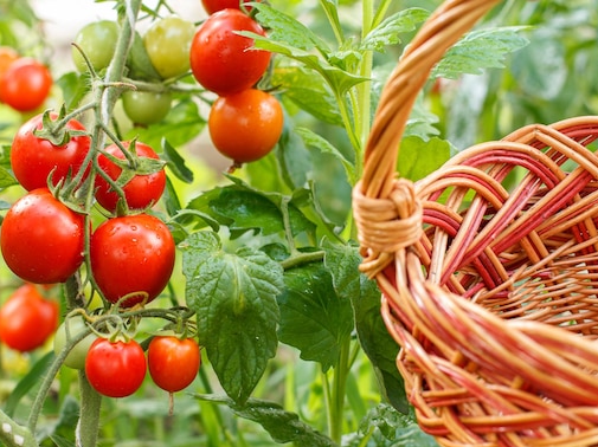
distance from camera to the green unripe tomato at [169, 45]: 0.783 meters
lens-to-tomato calyx at [57, 128] distance: 0.679 meters
the red ripe tomato at [42, 238] or pixel [553, 257] farther away: Pixel [553, 257]
the tomato cluster at [236, 84] depth estimate: 0.761 meters
the red ripe tomato at [42, 238] ↔ the green unripe tomato at [169, 45] distance: 0.182 meters
range to pixel [225, 40]: 0.737 meters
